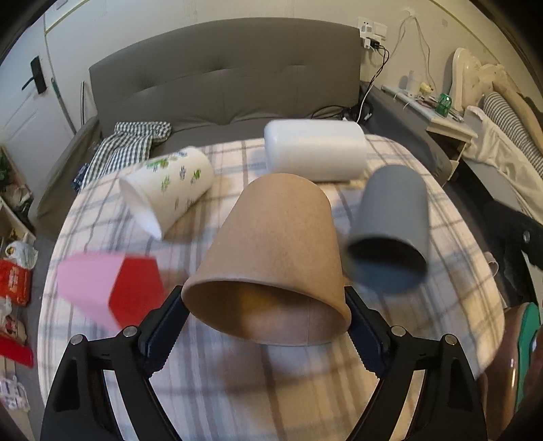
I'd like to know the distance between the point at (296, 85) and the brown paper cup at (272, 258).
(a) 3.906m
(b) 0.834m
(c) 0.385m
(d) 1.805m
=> (b) 0.834m
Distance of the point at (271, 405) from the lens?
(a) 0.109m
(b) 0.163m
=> (a) 0.109m
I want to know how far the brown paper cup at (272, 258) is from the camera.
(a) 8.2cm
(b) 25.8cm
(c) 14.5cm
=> (a) 8.2cm
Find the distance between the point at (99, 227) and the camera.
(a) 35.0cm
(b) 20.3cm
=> (b) 20.3cm
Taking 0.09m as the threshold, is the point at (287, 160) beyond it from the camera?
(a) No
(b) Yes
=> (b) Yes
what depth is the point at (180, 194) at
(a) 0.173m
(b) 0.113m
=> (a) 0.173m
